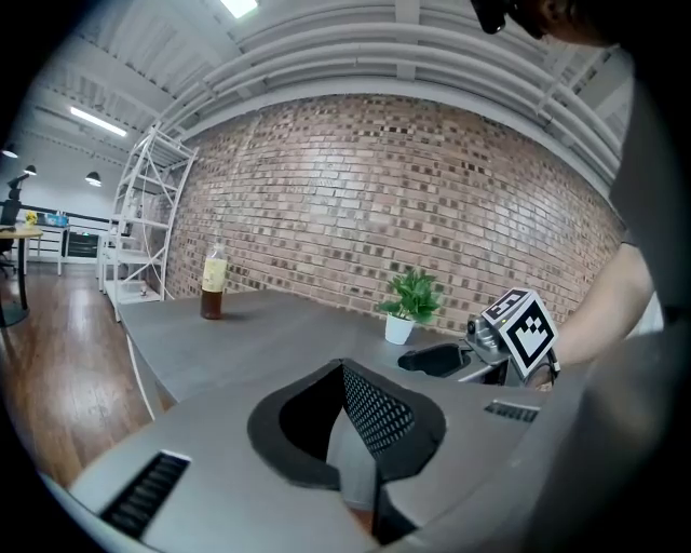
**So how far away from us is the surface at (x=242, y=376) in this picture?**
23.7 cm

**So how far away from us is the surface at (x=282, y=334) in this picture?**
44.2 cm

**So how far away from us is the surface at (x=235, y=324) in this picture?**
41.1 cm

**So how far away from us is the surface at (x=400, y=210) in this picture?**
83.0 cm

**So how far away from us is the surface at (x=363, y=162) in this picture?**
86.7 cm

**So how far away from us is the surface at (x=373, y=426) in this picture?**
6.6 cm

